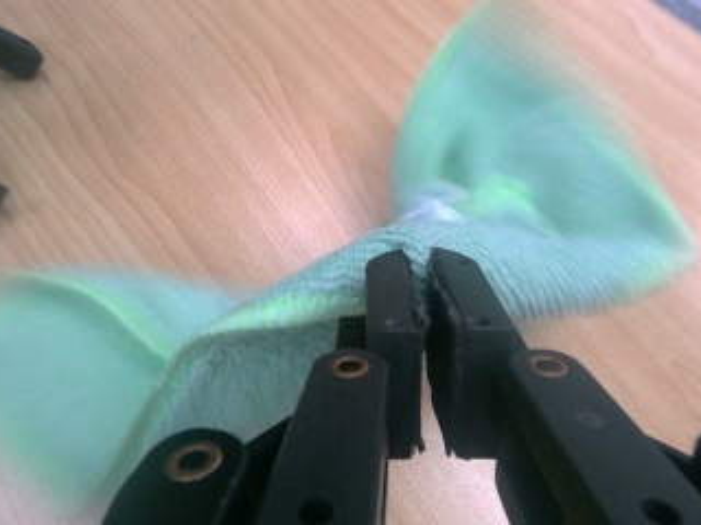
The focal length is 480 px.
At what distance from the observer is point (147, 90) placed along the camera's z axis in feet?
0.982

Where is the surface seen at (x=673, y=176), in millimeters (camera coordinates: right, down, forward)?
(193, -52, 272)

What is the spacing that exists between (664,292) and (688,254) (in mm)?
30

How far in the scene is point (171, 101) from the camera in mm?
295

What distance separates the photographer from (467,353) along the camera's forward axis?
0.075m

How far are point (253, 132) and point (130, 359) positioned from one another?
5.65 inches

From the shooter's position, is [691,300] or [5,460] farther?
[691,300]

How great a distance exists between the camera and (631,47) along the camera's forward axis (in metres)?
0.320

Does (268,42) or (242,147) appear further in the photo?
(268,42)

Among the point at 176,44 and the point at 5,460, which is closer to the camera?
the point at 5,460

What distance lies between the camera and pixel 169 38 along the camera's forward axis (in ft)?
1.050

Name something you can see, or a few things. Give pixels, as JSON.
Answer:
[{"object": "green cloth", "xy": [526, 208]}]

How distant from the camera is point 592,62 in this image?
31.4cm

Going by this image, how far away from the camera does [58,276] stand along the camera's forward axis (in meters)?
0.245

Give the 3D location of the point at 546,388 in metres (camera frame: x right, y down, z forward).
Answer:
(0.027, 0.017, 0.064)

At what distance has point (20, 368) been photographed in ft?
0.736

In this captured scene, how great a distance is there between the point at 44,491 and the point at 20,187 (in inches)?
6.32
